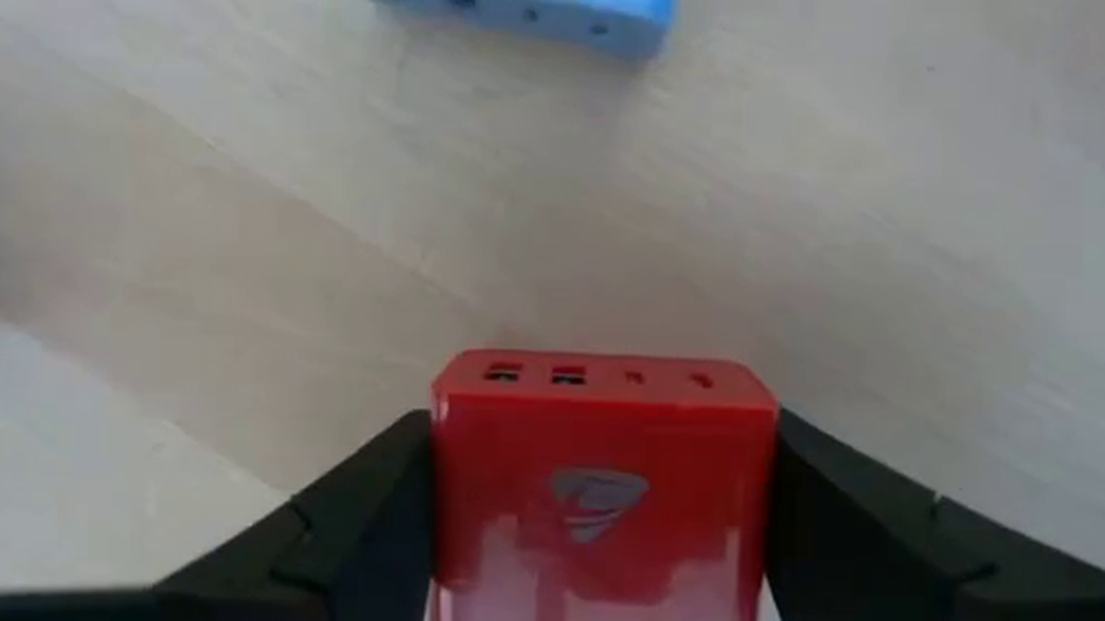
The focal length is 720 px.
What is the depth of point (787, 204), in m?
0.108
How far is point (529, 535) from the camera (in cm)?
9.2
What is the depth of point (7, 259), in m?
0.124
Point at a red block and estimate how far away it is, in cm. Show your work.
Pixel: (606, 451)
Opposite edges: (439, 535), (764, 538)
Span in the image = √((764 - 439)² + (538 - 535)²) = 325 px
True span ≈ 4.1 cm
Depth = focal length × true span / span in the image = 720 × 4.1 / 325 = 9.1 cm
